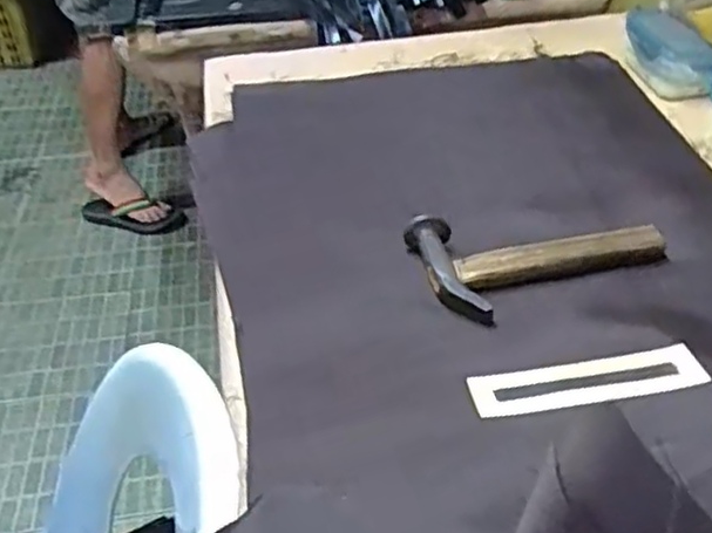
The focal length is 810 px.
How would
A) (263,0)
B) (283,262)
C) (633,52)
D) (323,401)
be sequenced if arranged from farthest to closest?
(263,0)
(633,52)
(283,262)
(323,401)

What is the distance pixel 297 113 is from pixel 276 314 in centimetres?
30.0

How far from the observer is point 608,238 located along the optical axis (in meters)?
0.672

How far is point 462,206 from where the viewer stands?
733 millimetres

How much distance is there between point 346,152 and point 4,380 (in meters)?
1.271

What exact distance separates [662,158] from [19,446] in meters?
1.387

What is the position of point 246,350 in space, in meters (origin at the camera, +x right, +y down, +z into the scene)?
(-0.083, 0.064, 0.635)

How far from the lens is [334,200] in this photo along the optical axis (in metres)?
0.770

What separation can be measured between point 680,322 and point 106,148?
1.790 m

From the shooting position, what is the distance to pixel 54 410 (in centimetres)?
170.5

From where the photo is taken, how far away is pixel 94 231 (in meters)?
2.226

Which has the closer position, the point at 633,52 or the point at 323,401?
the point at 323,401

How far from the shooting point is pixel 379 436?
0.548 m

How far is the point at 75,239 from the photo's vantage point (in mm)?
2231

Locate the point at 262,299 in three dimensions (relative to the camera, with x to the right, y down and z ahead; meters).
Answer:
(-0.078, 0.027, 0.692)

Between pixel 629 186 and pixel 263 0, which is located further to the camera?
pixel 263 0

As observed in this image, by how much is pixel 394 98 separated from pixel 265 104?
0.475 feet

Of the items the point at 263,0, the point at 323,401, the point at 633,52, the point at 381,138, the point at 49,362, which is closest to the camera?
the point at 323,401

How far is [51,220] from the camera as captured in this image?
2.256 meters

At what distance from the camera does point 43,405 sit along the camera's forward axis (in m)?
1.718

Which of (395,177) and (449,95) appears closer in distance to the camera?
(395,177)

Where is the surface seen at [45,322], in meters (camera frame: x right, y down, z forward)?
(-0.698, 0.125, 1.893)

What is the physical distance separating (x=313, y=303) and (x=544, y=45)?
21.41 inches
